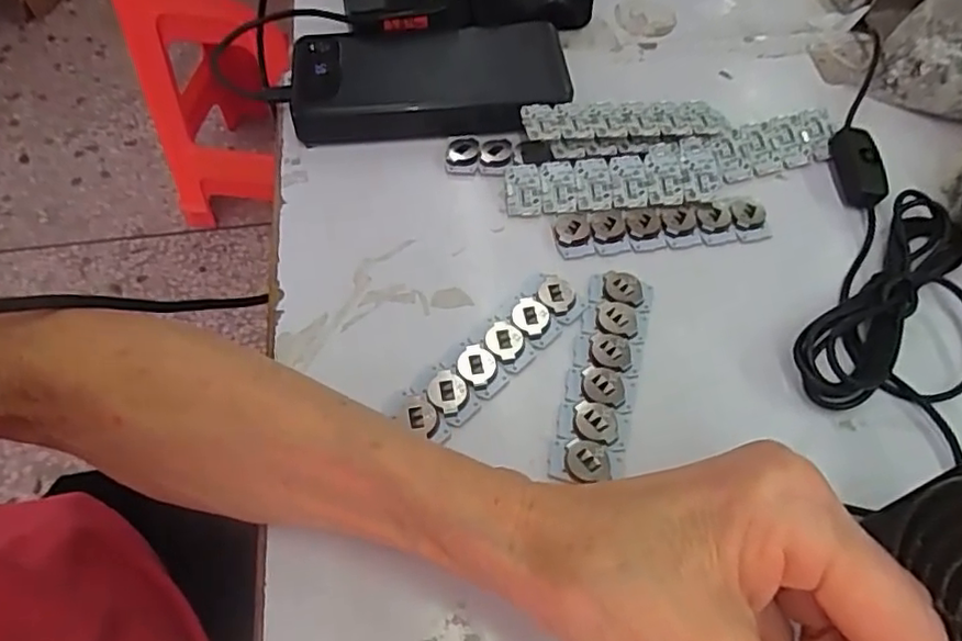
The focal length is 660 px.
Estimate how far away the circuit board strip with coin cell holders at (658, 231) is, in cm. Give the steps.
Edges: (554, 239), (766, 217)
Actual span ~ 10.8 cm
Span in pixels = sqrt((766 - 554)**2 + (239 - 217)**2) = 213 px
Depth = focal length * actual span / span in pixels = 660 * 10.8 / 213 = 33.5 cm
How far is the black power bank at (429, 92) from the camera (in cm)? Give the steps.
Edges: (289, 93), (570, 77)
Actual span ~ 16.2 cm
Span in pixels = sqrt((570 - 289)**2 + (93 - 77)**2) = 281 px
Depth = focal length * actual span / span in pixels = 660 * 16.2 / 281 = 38.0 cm
